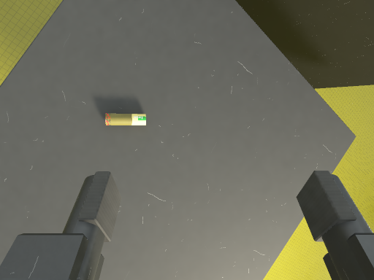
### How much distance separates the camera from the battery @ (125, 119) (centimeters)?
37.1 cm

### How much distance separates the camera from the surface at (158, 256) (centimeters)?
46.3 cm

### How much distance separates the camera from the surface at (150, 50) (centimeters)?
38.4 cm

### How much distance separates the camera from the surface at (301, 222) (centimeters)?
154.4 cm

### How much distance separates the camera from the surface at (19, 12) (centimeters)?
84.0 cm

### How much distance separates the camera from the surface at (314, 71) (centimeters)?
75.7 cm

